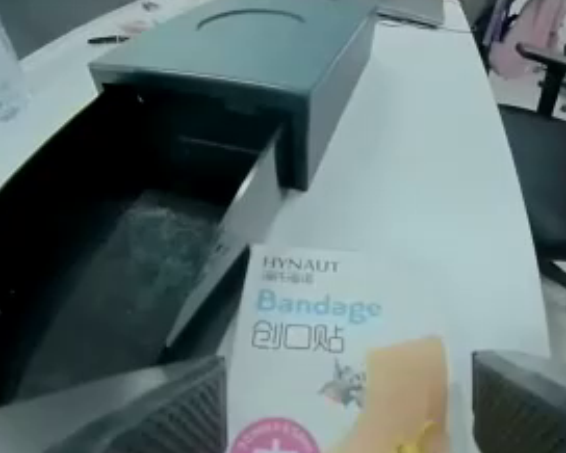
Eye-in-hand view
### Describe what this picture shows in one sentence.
A gripper's two jaws are on either side of a white HYNAUT bandage box, in front of a dark box with its drawer pulled open on a white table.

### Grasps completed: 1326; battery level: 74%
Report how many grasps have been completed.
1326 grasps have been completed.

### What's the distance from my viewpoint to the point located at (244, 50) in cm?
around 17.3 centimetres

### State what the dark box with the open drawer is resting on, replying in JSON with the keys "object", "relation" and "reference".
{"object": "dark box with open drawer", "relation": "on", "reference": "white table"}

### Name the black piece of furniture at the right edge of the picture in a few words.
A black chair

